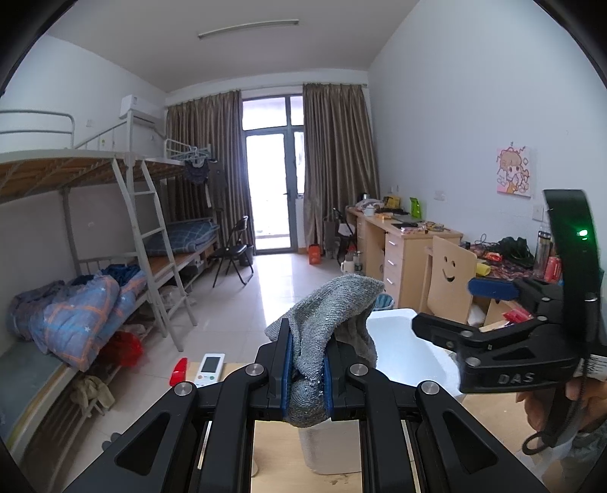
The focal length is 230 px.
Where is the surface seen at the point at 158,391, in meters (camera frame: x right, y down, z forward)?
(-0.927, 0.805, 1.089)

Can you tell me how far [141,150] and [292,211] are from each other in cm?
258.5

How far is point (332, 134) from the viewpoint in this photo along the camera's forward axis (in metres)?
3.115

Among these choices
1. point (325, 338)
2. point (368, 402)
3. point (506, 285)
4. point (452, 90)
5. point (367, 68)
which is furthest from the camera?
point (367, 68)

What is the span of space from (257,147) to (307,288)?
2.383 metres

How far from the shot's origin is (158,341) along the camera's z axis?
62.44 inches

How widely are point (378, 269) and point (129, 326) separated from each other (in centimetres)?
254.3

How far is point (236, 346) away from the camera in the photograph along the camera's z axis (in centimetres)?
161.0

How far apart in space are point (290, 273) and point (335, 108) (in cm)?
258.1

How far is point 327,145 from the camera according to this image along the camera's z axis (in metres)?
3.145

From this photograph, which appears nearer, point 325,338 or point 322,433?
point 325,338

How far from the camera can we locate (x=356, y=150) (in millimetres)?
3204

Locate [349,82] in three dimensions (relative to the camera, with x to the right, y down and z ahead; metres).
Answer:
(0.702, -2.922, 2.869)

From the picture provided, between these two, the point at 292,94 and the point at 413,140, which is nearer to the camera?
the point at 413,140

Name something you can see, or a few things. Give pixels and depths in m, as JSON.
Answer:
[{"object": "grey sock", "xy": [330, 315], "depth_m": 0.096}]

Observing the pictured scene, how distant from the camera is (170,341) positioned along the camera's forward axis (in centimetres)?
159.7

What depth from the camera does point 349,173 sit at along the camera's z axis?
10.814 feet

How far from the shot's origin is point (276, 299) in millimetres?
2304
